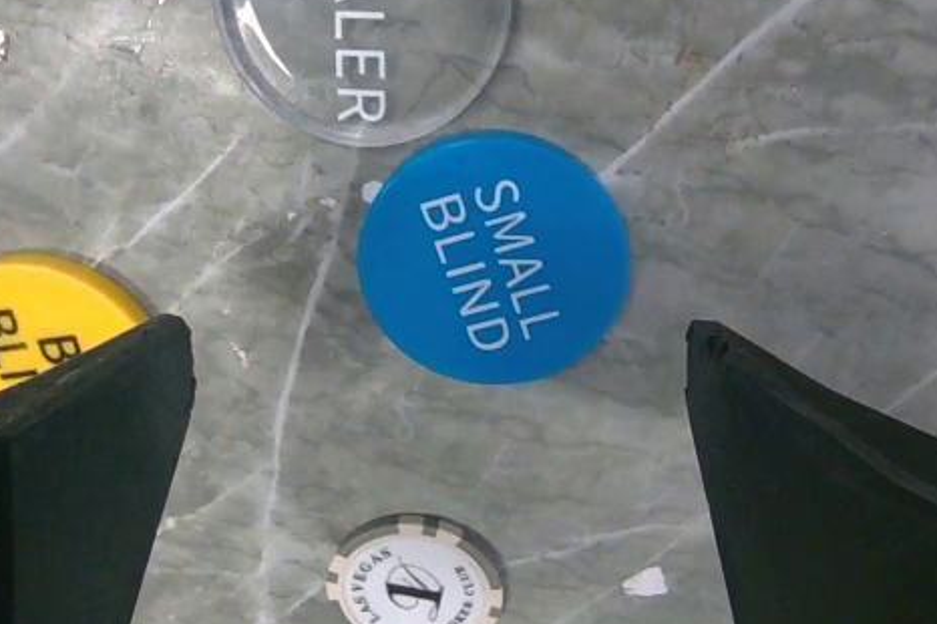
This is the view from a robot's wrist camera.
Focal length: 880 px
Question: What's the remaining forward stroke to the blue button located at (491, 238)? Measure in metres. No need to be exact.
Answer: 0.02 metres

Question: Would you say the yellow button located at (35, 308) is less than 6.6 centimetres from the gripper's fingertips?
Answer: no

